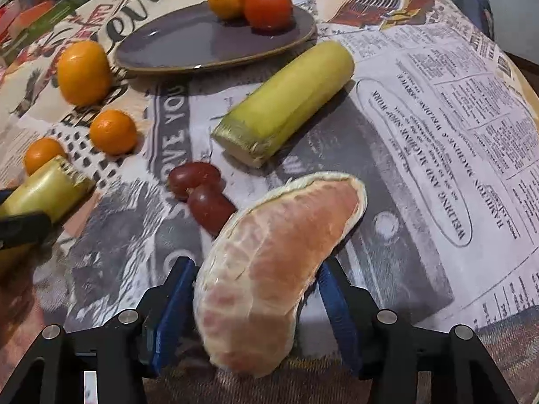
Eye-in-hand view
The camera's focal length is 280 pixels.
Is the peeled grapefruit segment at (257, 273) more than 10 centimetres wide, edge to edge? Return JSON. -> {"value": false}
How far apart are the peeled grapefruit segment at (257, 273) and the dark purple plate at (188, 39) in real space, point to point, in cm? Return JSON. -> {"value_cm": 25.2}
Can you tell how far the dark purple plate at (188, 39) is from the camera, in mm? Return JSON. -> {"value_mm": 245}
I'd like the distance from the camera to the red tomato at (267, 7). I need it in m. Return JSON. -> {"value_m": 0.204}
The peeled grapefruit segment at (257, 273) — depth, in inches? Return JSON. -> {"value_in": 3.9}
